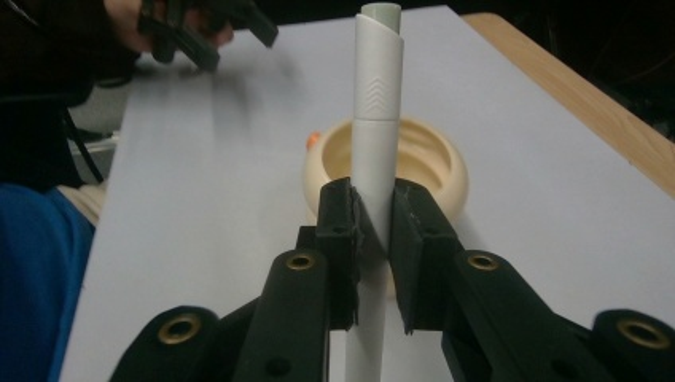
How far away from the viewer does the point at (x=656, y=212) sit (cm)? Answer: Roughly 29.9 cm.
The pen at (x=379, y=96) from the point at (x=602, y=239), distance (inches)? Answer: My estimate is 11.6 in.
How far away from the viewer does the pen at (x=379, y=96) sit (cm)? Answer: Close to 8.4 cm.
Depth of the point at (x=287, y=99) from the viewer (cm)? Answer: The camera is 41.6 cm from the point at (x=287, y=99).
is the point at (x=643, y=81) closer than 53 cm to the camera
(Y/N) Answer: N
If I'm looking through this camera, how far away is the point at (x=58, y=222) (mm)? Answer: About 318 mm.
